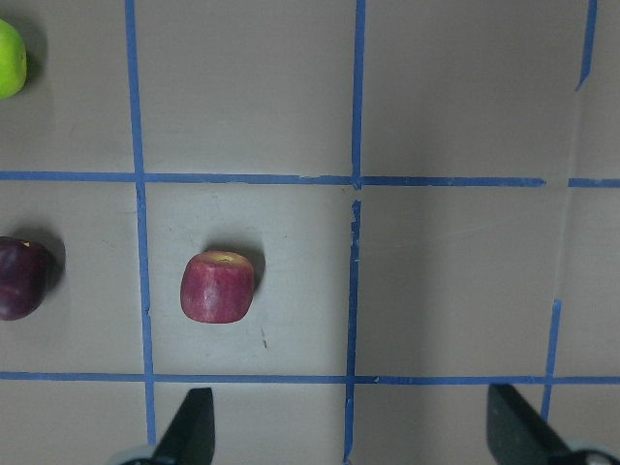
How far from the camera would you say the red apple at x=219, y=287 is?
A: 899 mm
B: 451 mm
B

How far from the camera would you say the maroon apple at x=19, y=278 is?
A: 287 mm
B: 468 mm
B

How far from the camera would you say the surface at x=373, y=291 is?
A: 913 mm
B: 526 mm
B

